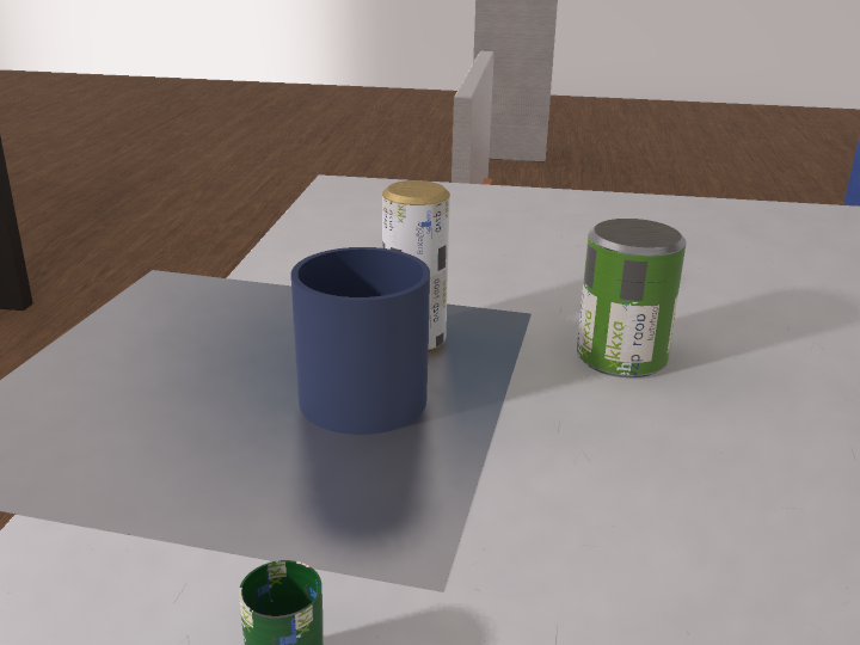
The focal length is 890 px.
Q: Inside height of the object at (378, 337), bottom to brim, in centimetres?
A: 9.5
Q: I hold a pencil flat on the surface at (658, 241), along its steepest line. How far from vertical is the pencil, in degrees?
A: 89
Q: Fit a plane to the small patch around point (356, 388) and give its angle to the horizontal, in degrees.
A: 89
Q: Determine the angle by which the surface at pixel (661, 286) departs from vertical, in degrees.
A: 0
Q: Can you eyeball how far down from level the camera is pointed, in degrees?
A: 26
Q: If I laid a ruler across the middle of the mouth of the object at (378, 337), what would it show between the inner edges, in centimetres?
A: 8.7
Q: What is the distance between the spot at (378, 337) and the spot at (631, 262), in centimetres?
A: 20.3
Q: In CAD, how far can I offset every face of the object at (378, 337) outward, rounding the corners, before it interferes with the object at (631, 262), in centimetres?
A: 13.5
